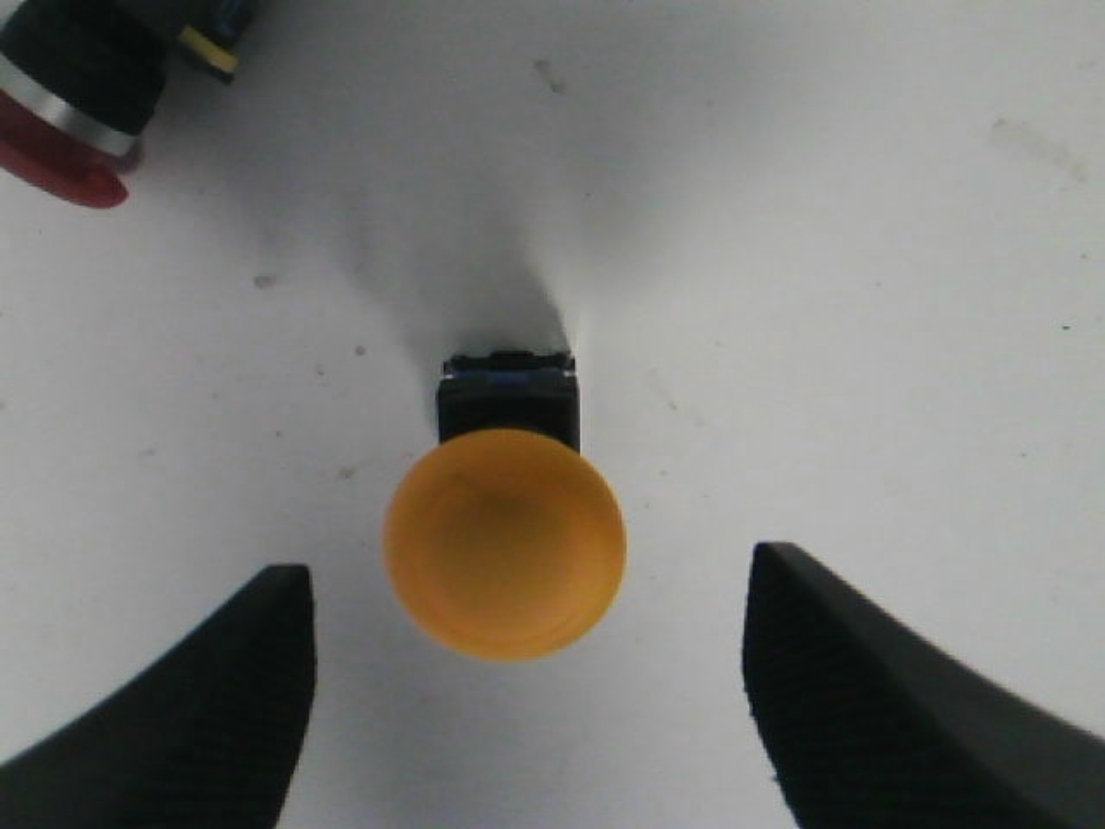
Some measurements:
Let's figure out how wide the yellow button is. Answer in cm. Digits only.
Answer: 3.7
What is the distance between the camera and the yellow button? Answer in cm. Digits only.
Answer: 13.0
